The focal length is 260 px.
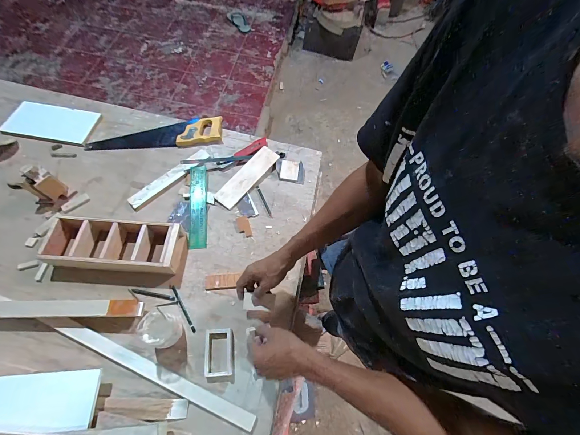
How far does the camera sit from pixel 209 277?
641mm

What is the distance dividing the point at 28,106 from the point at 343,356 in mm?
1552

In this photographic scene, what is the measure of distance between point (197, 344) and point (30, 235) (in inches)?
20.59

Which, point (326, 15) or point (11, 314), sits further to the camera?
point (326, 15)

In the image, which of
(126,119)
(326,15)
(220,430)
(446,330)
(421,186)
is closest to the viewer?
(446,330)

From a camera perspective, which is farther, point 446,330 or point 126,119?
point 126,119

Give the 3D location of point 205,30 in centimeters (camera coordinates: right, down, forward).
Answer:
(-69.9, -153.4, 212.2)

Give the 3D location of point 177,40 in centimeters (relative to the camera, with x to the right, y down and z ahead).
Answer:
(-90.3, -142.0, 207.7)

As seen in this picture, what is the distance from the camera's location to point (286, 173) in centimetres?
80.4

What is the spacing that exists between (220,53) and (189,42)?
0.324 meters

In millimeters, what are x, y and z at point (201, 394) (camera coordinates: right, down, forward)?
(-182, 360, 526)

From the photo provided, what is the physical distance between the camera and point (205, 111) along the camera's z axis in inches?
68.50

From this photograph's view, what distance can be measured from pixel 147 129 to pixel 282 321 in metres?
0.740

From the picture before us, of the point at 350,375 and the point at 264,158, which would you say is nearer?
the point at 350,375

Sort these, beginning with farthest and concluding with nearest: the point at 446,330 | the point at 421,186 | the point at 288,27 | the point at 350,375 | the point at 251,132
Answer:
the point at 288,27 > the point at 251,132 > the point at 350,375 > the point at 421,186 > the point at 446,330

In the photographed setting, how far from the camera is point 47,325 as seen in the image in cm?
57.0

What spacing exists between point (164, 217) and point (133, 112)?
0.433 meters

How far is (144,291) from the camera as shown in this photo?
61.6cm

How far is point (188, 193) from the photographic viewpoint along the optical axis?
2.436 feet

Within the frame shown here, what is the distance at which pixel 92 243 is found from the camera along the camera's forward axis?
2.091ft

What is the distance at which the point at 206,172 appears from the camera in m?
0.795

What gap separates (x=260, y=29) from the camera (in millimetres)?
2161

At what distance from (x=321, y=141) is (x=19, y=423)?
1.773 m
